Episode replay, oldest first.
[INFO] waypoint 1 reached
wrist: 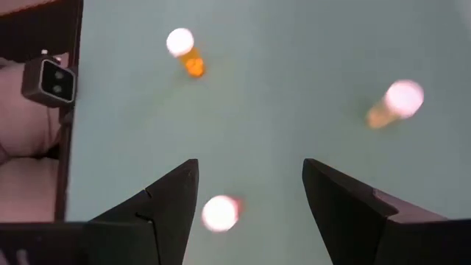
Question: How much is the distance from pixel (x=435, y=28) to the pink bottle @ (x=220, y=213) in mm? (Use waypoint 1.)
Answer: The real-world distance between pixel (x=435, y=28) and the pink bottle @ (x=220, y=213) is approximately 300 millimetres.

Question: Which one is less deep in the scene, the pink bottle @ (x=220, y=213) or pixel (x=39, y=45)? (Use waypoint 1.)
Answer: Comparing how far the pink bottle @ (x=220, y=213) and pixel (x=39, y=45) are from the camera, the nearer is the pink bottle @ (x=220, y=213).

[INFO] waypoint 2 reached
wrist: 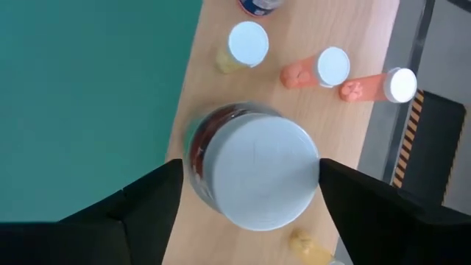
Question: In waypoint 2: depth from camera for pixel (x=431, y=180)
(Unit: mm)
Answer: The estimated depth of pixel (x=431, y=180) from the camera is 1623 millimetres.

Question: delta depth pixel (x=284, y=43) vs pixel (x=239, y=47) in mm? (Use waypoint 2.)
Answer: The difference in camera distance, pixel (x=284, y=43) minus pixel (x=239, y=47), is 73 millimetres.

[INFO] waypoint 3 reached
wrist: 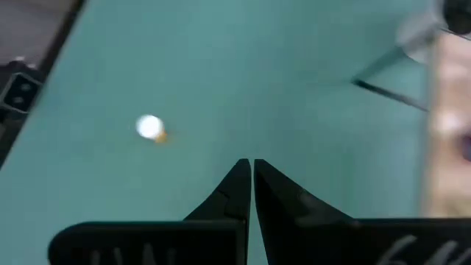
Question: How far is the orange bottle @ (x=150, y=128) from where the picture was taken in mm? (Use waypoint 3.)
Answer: Seen from the camera, the orange bottle @ (x=150, y=128) lies at a depth of 279 millimetres.

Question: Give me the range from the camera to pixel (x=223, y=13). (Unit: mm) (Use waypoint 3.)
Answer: The range from the camera to pixel (x=223, y=13) is 389 millimetres.

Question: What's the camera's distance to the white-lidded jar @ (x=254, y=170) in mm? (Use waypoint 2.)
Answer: The white-lidded jar @ (x=254, y=170) sits 93 millimetres from the camera.

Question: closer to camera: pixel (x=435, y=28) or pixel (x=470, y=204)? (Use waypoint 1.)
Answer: Of pixel (x=435, y=28) and pixel (x=470, y=204), the one in front from the camera's view is pixel (x=470, y=204).

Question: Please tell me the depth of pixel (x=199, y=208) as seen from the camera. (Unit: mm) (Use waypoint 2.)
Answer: The estimated depth of pixel (x=199, y=208) from the camera is 217 millimetres.

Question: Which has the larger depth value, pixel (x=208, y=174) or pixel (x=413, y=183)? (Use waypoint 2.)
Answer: From the camera's viewpoint, the farther of pixel (x=208, y=174) and pixel (x=413, y=183) is pixel (x=413, y=183).

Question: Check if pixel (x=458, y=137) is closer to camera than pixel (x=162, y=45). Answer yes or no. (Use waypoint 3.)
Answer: Yes

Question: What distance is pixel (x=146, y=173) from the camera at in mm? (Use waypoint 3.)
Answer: The camera depth at pixel (x=146, y=173) is 327 millimetres.

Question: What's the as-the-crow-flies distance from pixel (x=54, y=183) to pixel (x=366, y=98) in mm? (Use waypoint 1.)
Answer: Pixel (x=54, y=183) and pixel (x=366, y=98) are 396 millimetres apart.

